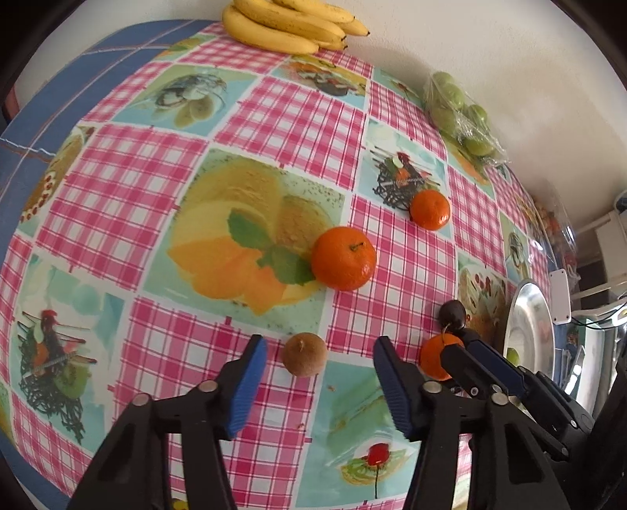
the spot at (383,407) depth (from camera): 0.150 m
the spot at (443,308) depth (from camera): 0.178 m
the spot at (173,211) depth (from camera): 0.133 m
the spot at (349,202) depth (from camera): 0.183 m
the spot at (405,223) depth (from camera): 0.200 m
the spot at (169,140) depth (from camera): 0.141 m
